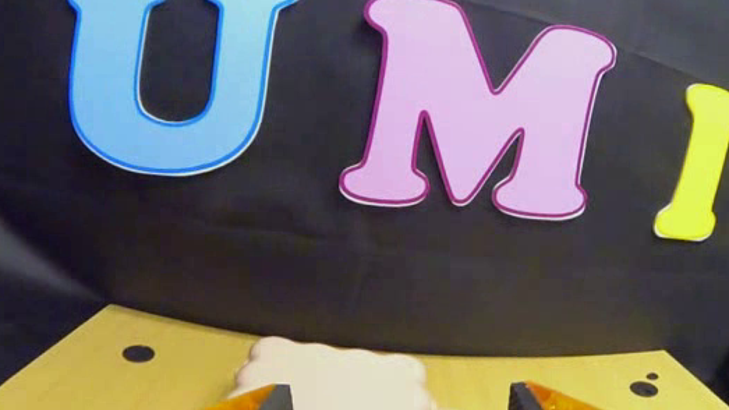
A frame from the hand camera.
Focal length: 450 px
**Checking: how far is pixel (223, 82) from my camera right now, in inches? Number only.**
19.4

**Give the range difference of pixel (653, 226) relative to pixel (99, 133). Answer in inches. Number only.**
4.3

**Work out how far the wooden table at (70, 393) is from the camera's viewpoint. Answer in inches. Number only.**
17.0

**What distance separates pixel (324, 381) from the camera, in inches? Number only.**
14.7

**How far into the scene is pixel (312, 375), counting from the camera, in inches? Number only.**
15.0

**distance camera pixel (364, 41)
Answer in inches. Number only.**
19.2

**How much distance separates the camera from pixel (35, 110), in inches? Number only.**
19.0

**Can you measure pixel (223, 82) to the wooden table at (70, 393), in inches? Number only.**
19.3

